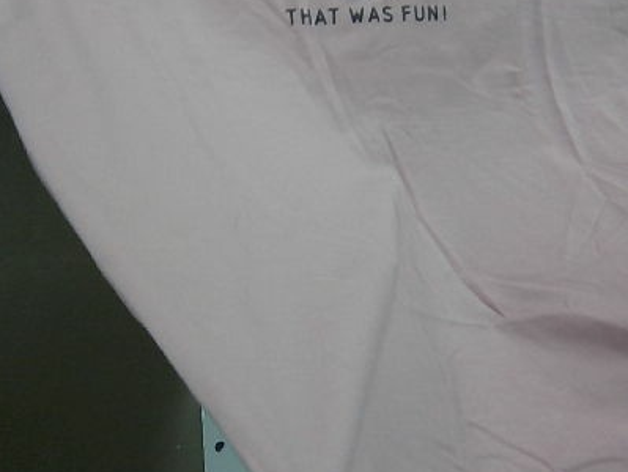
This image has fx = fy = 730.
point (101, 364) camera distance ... 41.9 centimeters
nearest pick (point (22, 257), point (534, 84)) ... point (22, 257)
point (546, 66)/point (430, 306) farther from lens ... point (546, 66)
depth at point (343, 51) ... 44.5 centimeters
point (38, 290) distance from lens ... 40.2 centimeters
